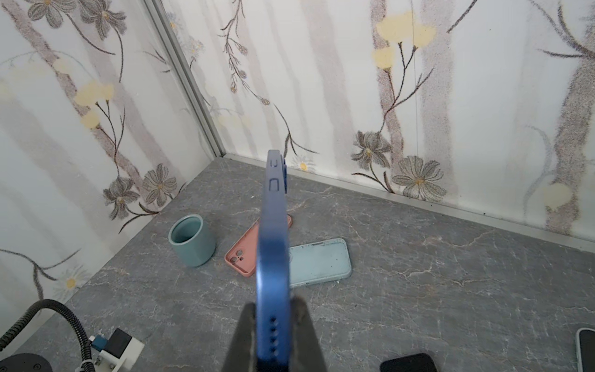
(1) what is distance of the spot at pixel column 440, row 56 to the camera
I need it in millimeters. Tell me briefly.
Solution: 493 mm or so.
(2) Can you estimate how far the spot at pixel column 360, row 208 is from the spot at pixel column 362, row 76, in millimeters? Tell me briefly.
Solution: Around 253 mm, point to point.
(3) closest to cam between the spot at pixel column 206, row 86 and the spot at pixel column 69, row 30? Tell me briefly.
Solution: The spot at pixel column 69, row 30.
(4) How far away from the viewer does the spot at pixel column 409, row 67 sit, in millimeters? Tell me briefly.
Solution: Close to 528 mm.
